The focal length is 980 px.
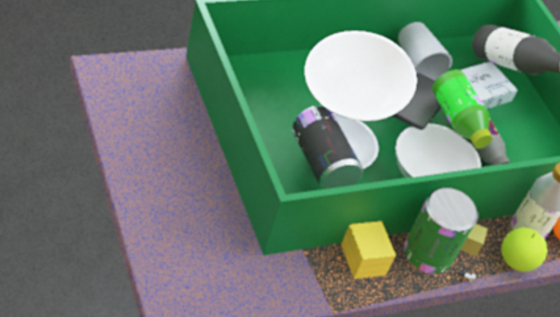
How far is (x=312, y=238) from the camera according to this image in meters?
1.365

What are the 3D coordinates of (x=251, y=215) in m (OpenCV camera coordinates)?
(-0.040, 0.080, 1.382)

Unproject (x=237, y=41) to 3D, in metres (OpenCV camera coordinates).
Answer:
(-0.069, -0.188, 1.588)

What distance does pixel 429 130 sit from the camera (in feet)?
5.031

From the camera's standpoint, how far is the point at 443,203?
1.340 meters

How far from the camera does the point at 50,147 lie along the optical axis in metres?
2.388

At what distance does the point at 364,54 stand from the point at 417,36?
0.546 ft

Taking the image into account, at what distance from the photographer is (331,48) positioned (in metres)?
1.502

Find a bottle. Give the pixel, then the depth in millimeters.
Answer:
(544, 201), 1394 millimeters

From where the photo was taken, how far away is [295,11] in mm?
1580

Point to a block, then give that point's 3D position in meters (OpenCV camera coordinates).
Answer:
(367, 250), at (0.119, 0.126, 1.338)

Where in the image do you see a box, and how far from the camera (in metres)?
(490, 84), 1.653 metres

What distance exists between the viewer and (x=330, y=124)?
55.68 inches

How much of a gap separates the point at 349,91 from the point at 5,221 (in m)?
1.056

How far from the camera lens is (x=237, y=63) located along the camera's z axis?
1600mm

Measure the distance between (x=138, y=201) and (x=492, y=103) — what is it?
0.634 m

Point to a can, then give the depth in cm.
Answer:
(441, 230), 132.4 cm
